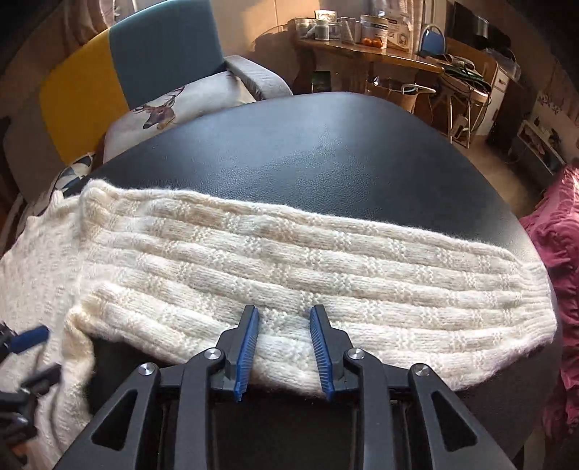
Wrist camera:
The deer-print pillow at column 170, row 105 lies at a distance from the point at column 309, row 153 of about 53.7 cm.
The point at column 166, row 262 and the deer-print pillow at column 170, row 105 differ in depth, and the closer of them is the point at column 166, row 262.
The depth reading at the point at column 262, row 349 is 10.9 cm.
